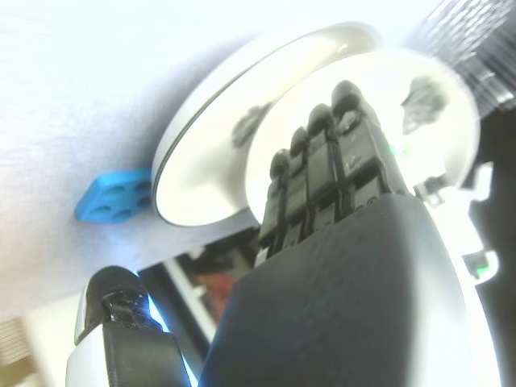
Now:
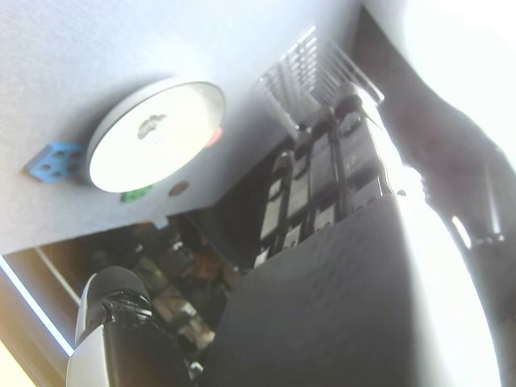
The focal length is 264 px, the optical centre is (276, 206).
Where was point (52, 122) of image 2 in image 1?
[84, 147]
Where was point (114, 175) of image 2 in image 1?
[204, 203]
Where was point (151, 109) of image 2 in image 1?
[249, 99]
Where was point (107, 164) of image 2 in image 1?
[190, 193]
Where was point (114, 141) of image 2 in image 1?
[194, 160]
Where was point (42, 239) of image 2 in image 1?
[138, 266]
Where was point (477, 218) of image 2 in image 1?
out of view
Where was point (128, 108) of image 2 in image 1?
[199, 108]
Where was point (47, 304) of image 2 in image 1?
[162, 306]
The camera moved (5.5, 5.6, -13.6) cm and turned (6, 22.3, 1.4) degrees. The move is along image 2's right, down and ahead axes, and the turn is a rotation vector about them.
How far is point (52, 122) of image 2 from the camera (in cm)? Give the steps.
In image 1: (84, 147)
Lens distortion: small
With the camera's turn undone = (84, 147) rotated by (-6, -22.3, -1.4) degrees = (-145, 161)
Parallax in x = -145 - 52 = -197 px
Pixels from centre = -145 - 276 = -421 px
Depth = (focal length * move right - pixels from centre * move ahead) / parallax = (264 * 5.5 - (-421) * (-13.6)) / (-197) = (1452 - 5725.6) / (-197) = -4273.6 / (-197) = 21.7 cm
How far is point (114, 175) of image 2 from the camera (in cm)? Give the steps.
In image 1: (204, 203)
Lens distortion: small
With the camera's turn undone = (204, 203) rotated by (-6, -22.3, -1.4) degrees = (72, 237)
Parallax in y = 237 - 175 = 62 px
Pixels from centre = 237 - 206 = 31 px
Depth = (focal length * move down - pixels from centre * move ahead) / parallax = (264 * 5.6 - 31 * (-13.6)) / 62 = (1478.4 - (-421.6)) / 62 = 1900 / 62 = 30.6 cm
